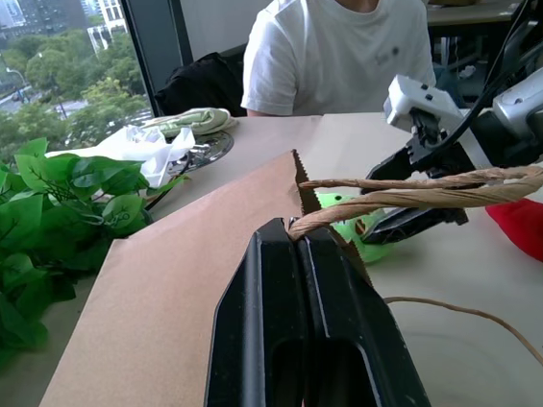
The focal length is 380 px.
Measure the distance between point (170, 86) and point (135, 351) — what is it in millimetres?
800

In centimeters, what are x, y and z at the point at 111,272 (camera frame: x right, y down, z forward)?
(-9.2, 4.0, 21.2)

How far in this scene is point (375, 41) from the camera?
858 mm

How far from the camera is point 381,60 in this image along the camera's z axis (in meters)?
0.87

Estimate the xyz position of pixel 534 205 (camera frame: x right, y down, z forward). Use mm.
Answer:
(219, 2, 319)

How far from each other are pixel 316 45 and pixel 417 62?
0.849 ft

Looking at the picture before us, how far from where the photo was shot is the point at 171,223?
0.726 feet

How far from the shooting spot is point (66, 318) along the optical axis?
341 mm

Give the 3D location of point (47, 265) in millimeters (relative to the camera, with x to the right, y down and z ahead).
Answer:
(-220, 61, 359)

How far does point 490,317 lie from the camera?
0.862ft

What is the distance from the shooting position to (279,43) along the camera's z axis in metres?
0.81

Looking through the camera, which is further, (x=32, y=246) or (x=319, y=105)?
(x=319, y=105)

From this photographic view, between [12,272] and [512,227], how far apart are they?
1.393 ft

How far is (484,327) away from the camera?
257mm

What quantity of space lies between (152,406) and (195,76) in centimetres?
82.1

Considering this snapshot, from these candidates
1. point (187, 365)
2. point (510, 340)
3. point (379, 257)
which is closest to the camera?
point (187, 365)

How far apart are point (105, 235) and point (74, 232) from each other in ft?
0.10

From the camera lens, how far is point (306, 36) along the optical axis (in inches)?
32.25

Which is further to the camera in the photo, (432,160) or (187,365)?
(432,160)

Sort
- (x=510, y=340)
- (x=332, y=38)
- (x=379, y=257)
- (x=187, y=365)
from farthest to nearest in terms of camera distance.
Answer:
(x=332, y=38) > (x=379, y=257) > (x=510, y=340) > (x=187, y=365)

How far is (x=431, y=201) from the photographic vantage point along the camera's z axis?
3.20 inches

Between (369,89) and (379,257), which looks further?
(369,89)

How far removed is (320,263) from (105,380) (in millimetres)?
122
